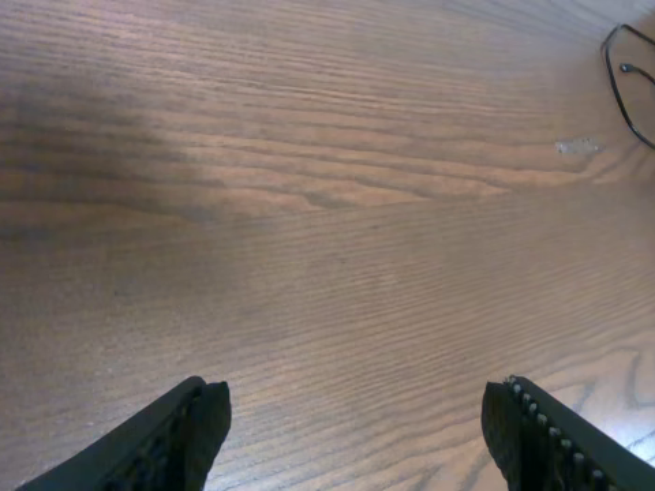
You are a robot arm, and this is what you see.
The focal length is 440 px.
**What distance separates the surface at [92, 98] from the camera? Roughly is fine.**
~0.25 m.

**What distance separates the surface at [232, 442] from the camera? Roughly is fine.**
~0.23 m.

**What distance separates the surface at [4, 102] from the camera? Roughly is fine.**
~0.23 m.

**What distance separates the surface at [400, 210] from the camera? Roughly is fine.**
~0.33 m.

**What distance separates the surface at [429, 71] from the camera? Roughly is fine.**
~0.39 m.

